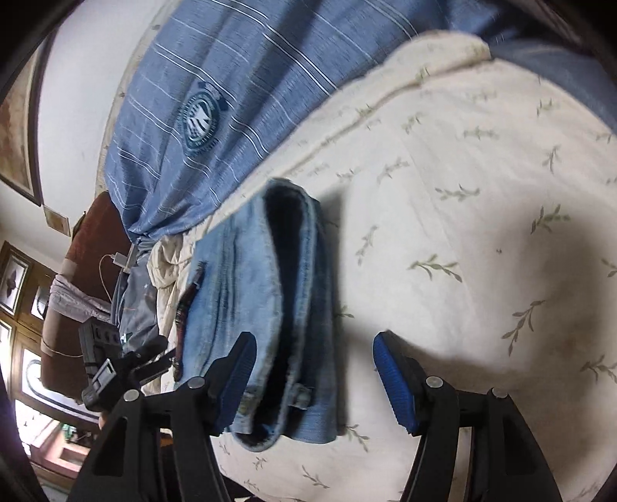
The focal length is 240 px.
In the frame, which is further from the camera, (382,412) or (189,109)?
(189,109)

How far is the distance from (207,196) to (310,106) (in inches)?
12.01

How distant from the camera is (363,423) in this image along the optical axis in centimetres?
11.0

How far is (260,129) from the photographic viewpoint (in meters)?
0.34

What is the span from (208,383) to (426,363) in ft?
0.31

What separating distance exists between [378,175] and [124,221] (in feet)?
2.54

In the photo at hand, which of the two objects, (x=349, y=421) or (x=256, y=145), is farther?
(x=256, y=145)

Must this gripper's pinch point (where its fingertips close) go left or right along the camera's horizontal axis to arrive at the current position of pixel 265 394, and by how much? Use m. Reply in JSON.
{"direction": "left", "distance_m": 0.027}

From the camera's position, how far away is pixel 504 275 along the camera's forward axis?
0.08 meters

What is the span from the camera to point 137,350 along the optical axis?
195 mm

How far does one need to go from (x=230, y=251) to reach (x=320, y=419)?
5.26 inches

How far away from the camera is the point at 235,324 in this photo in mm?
156

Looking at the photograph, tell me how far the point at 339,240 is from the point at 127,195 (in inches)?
27.00

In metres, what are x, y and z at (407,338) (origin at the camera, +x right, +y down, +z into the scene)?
(0.046, 0.032, 0.106)

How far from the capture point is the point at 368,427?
0.11 m

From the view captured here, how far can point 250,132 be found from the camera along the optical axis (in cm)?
34.8

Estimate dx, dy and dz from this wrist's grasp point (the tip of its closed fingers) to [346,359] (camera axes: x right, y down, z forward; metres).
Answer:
(0.019, 0.015, 0.003)

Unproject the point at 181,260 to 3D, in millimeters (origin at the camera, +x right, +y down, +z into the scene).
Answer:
(-323, -29, 520)

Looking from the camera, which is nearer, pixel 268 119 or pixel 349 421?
pixel 349 421

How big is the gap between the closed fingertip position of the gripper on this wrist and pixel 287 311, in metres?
0.03

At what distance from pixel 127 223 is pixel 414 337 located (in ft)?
2.69

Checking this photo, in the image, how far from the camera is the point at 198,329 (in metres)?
0.17

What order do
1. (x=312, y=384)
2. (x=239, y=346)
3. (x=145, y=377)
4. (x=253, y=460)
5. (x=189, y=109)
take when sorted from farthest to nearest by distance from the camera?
1. (x=189, y=109)
2. (x=145, y=377)
3. (x=253, y=460)
4. (x=312, y=384)
5. (x=239, y=346)

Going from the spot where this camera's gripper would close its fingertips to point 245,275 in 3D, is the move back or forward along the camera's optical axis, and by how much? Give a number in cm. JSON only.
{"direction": "forward", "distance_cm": 3.1}

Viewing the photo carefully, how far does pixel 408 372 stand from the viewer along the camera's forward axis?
8.1cm

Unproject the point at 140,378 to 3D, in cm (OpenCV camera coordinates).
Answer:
(-24.7, 15.1, 25.0)

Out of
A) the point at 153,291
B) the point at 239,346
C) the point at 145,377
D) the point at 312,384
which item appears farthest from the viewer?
the point at 153,291
